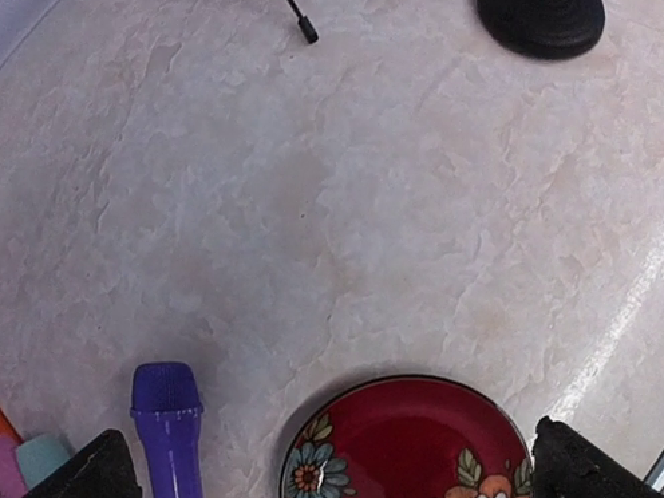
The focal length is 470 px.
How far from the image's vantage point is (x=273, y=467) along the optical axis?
29.5 cm

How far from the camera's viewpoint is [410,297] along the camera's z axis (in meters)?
0.306

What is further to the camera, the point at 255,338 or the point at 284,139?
the point at 284,139

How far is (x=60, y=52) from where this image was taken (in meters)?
0.396

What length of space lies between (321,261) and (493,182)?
5.14 inches

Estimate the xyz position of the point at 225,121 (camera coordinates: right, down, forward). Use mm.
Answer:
(-82, -98, 351)

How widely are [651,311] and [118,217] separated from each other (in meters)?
0.405

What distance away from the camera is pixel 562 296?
292 millimetres

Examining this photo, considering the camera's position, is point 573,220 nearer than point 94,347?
Yes

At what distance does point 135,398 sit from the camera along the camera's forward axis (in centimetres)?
27.4

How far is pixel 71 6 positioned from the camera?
0.410 metres

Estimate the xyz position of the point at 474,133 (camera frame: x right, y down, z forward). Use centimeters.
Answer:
(10.3, -8.2, 32.3)

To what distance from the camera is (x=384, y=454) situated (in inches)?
11.08

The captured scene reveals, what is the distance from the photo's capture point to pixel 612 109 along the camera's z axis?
1.023 feet

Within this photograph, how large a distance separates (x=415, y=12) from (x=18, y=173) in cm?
38.5

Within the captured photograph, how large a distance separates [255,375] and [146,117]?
8.90 inches

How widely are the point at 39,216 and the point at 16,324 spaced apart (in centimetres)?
9.7

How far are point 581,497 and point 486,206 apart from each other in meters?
0.256

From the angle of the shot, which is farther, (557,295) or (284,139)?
(284,139)

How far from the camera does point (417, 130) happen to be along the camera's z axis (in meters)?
0.329

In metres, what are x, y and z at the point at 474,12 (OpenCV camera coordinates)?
(0.118, -0.193, 0.343)
